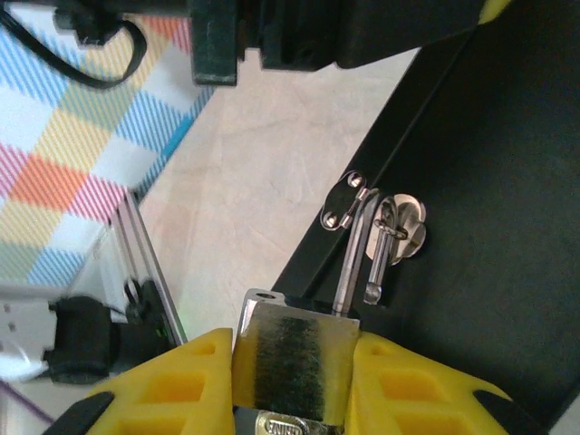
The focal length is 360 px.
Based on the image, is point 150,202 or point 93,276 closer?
point 150,202

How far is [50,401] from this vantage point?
1.958 feet

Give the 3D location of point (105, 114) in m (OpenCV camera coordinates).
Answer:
(-0.287, -0.166, 0.563)

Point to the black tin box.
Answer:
(489, 181)

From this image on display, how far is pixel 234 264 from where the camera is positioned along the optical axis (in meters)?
0.42

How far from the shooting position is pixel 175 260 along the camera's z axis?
501 millimetres

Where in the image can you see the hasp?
(399, 228)

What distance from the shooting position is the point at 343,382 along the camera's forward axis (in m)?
0.07

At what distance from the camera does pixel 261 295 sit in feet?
0.29

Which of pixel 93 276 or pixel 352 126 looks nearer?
pixel 352 126

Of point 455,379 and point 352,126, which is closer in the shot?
point 455,379

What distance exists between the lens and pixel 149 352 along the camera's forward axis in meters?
0.43

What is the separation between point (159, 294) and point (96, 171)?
26.9 centimetres

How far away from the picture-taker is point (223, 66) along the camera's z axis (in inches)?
3.04

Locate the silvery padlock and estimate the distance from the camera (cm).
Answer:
(290,362), 8.1 cm

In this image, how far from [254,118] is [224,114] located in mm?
73

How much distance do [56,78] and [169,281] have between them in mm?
330

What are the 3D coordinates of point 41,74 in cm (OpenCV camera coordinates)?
(-34.0, -20.0, 49.0)

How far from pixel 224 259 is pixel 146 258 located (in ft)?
0.61

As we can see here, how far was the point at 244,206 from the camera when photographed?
17.24 inches
